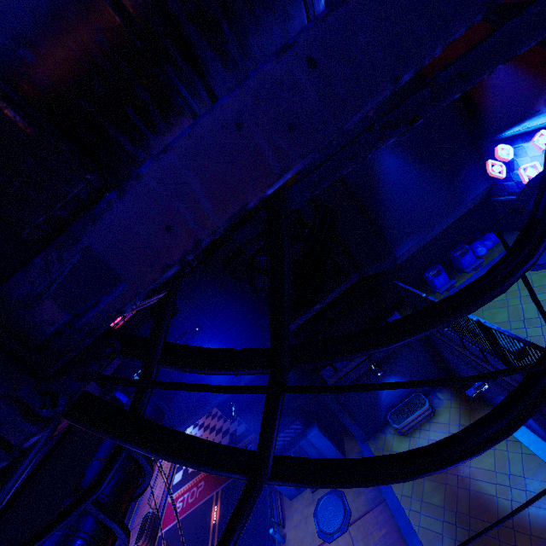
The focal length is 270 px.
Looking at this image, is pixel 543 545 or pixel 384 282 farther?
pixel 384 282

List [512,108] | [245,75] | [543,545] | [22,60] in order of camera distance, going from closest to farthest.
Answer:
[22,60] < [245,75] < [543,545] < [512,108]

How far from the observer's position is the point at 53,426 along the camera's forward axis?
5.98ft

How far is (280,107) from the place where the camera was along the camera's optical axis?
1.77 feet

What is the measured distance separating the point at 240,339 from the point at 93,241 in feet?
43.5

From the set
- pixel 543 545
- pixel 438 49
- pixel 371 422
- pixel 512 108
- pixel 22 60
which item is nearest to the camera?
pixel 438 49

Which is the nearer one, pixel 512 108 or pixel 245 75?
pixel 245 75

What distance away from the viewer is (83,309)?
1.92ft

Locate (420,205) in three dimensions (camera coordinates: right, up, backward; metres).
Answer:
(6.68, 3.08, -12.38)

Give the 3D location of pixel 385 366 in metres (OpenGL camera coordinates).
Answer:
(5.94, -4.95, -14.46)

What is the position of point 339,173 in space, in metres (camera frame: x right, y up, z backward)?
(0.42, 0.62, -1.70)

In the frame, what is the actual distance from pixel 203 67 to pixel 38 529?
3.48m

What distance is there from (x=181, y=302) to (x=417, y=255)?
42.5 feet

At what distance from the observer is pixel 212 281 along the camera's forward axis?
13289 millimetres

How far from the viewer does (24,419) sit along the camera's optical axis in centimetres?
54

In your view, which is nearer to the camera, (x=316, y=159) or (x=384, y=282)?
(x=316, y=159)

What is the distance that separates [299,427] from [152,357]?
615 inches

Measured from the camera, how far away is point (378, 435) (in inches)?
596

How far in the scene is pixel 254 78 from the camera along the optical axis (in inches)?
20.6

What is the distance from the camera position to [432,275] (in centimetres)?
1447

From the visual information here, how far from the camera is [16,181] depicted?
2.52ft

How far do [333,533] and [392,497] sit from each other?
335 cm

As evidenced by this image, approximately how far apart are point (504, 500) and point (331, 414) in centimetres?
818
